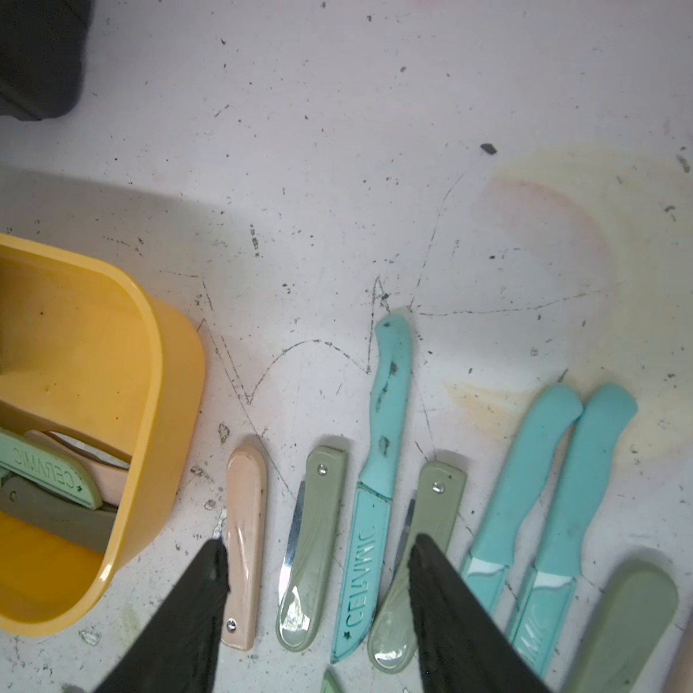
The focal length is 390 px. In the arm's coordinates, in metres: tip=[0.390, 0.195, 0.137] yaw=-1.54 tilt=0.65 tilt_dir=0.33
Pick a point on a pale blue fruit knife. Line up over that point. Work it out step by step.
Pale blue fruit knife: at (358, 600)
Going straight down, the gripper lands at: (361, 480)
Offset right in the image ≈ -0.003 m
Offset up in the image ≈ -0.057 m
Image right, in the arm's axes = (cos(yaw), sin(yaw)) = (cos(-1.54), sin(-1.54)) = (0.031, -1.000)
Image up, in the arm's axes = (-sin(yaw), cos(yaw)) = (1.000, 0.031)
Move = offset right × image right + offset up × image up = -0.003 × (0.031, -1.000) + (-0.057) × (1.000, 0.031) = (-0.057, 0.001) m
Target = tip + move = (0.390, 0.195) + (-0.057, 0.001) = (0.333, 0.196) m
Distance to move = √((-0.057)² + 0.001²) = 0.057 m
Lined up already (within 0.02 m)? 0.057 ≥ 0.02, so no
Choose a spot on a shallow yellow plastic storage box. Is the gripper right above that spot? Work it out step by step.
Shallow yellow plastic storage box: at (96, 350)
Going straight down, the gripper lands at: (361, 480)
Offset right in the image ≈ -0.171 m
Offset up in the image ≈ 0.067 m
Image right, in the arm's axes = (cos(yaw), sin(yaw)) = (cos(-1.54), sin(-1.54)) = (0.031, -1.000)
Image up, in the arm's axes = (-sin(yaw), cos(yaw)) = (1.000, 0.031)
Move = offset right × image right + offset up × image up = -0.171 × (0.031, -1.000) + 0.067 × (1.000, 0.031) = (0.062, 0.173) m
Target = tip + move = (0.390, 0.195) + (0.062, 0.173) = (0.452, 0.368) m
Distance to move = √(0.062² + 0.173²) = 0.184 m
Lined up (within 0.02 m)? 0.184 ≥ 0.02, so no
